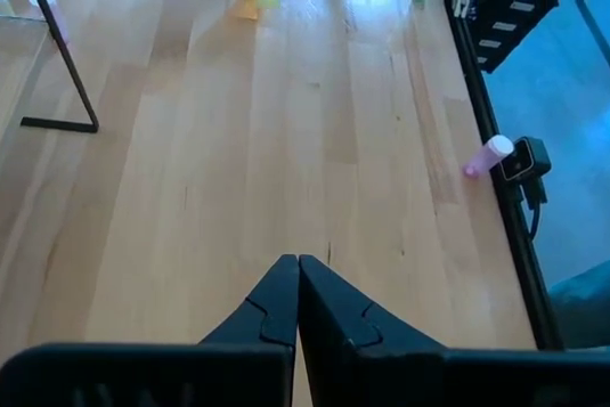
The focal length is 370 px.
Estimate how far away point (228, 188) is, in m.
0.430
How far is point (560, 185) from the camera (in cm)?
154.1
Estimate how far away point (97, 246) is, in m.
0.381
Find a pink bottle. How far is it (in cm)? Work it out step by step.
Location: (496, 149)
Endpoints: (464, 173), (508, 140)
Size in pixels = √((508 - 464)² + (173 - 140)²) = 55 px
Real size ≈ 6.6 cm
Depth = focal length · real size / size in pixels = 370 · 6.6 / 55 = 44.4 cm
